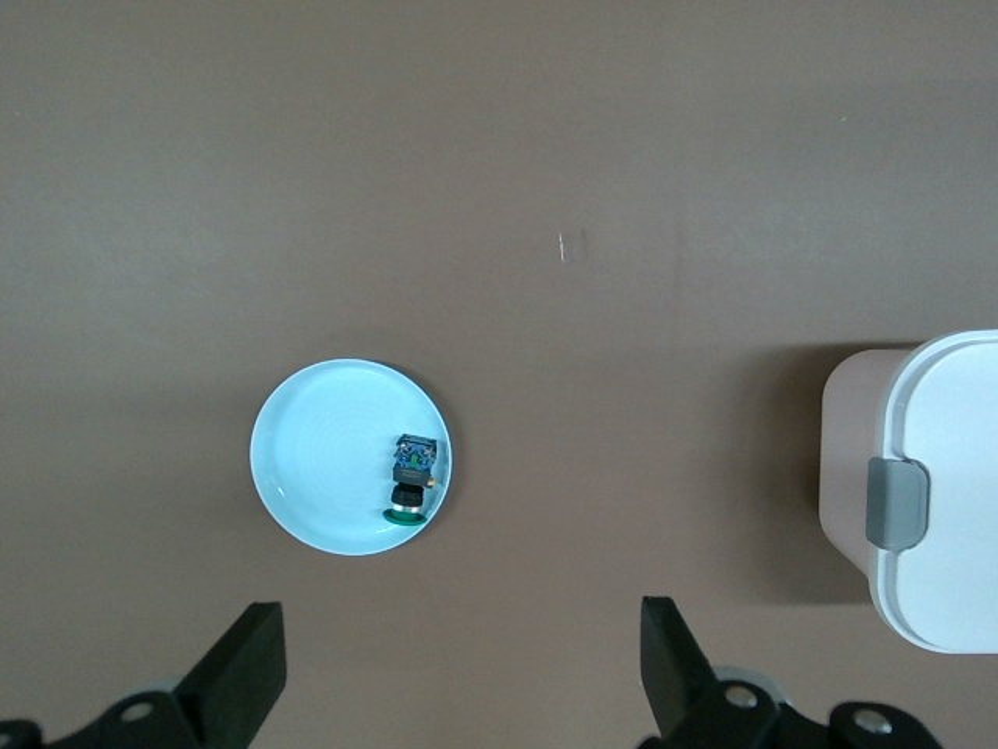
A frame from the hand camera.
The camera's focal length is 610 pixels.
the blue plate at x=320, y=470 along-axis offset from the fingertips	40.1 centimetres
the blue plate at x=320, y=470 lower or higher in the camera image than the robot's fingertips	higher
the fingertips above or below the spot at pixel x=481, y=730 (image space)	above
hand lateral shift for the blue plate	16.3 centimetres left
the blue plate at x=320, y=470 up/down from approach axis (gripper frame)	5.7 centimetres down
